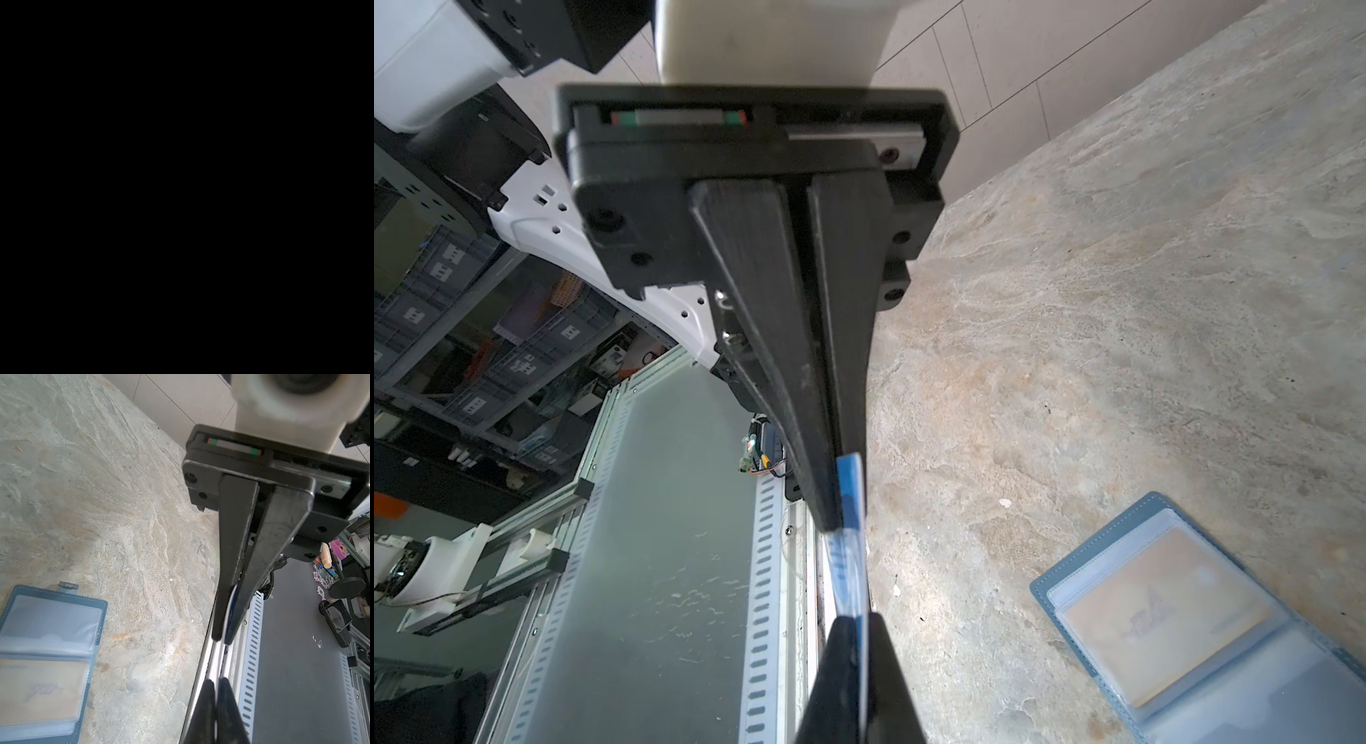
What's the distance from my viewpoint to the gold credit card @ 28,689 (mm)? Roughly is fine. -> 239 mm
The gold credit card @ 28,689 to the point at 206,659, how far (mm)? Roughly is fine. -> 240 mm
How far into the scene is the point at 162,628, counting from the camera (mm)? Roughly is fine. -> 351 mm
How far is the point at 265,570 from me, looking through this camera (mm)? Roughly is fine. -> 99 mm
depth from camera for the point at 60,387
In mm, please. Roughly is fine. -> 488 mm
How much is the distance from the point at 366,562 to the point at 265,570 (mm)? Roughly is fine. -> 1415 mm
